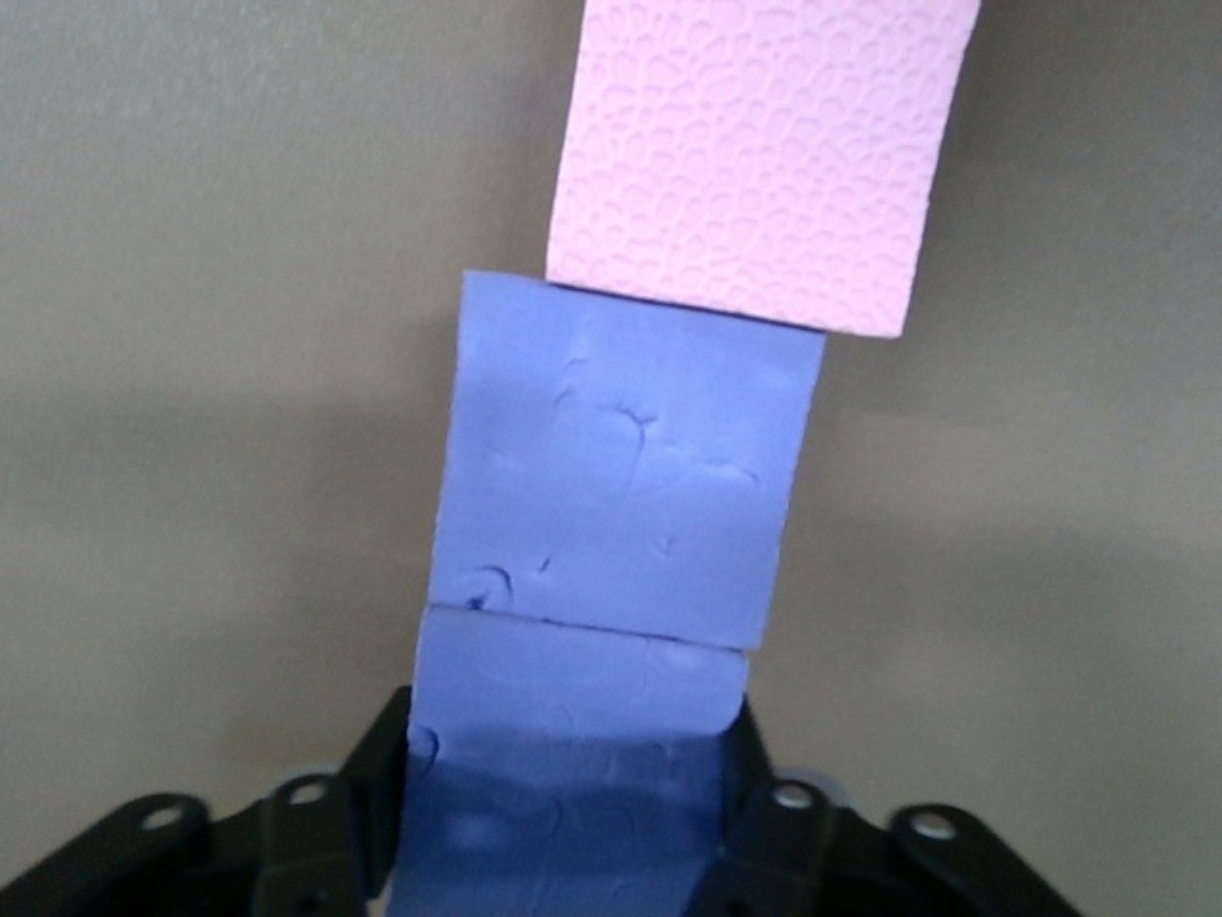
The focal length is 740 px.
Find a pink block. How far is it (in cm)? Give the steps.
Location: (757, 155)
Edges: (570, 112), (933, 170)
Apparent size = sqrt((933 - 570)**2 + (170 - 112)**2) = 368 px
True size ~ 5.6 cm
Distance = focal length * true size / apparent size = 740 * 5.6 / 368 = 11.3 cm
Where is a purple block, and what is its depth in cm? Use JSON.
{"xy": [623, 469], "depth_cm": 12.3}
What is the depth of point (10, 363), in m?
0.180
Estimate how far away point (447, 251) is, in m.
0.176
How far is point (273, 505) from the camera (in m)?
0.189
